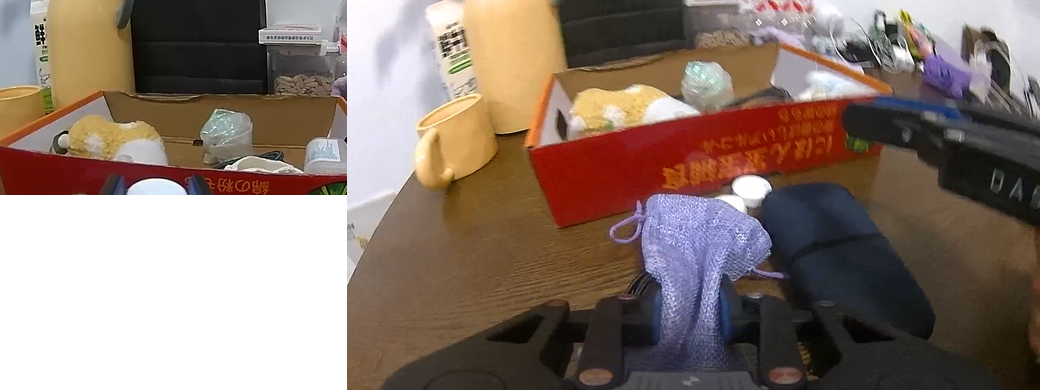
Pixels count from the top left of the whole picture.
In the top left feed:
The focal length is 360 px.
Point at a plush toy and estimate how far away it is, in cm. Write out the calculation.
Pixel: (117, 140)
Opposite edges: (68, 134), (164, 144)
Apparent size = sqrt((164 - 68)^2 + (144 - 134)^2) = 97 px
True size ≈ 10.0 cm
Depth = focal length * true size / apparent size = 360 * 10.0 / 97 = 37.1 cm
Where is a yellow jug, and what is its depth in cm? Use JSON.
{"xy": [91, 30], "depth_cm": 51.8}
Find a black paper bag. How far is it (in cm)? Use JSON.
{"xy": [200, 10], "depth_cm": 60.0}
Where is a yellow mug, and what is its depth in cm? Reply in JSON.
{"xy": [11, 112], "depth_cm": 48.2}
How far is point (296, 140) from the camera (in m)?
0.434
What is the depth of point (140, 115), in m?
0.498
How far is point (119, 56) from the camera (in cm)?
54.7
